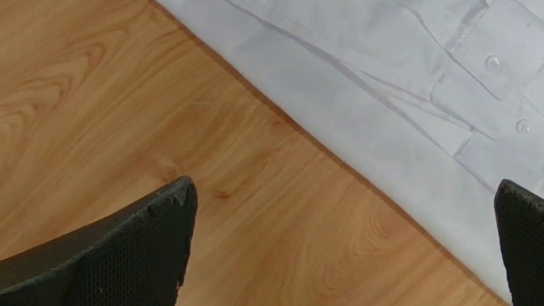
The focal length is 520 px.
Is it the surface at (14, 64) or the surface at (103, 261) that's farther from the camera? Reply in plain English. The surface at (14, 64) is farther.
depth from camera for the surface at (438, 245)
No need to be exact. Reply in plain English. Roughly 0.36 m.
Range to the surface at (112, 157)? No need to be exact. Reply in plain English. 0.35 m or so.
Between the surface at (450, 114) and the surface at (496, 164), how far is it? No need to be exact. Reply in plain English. ~0.05 m
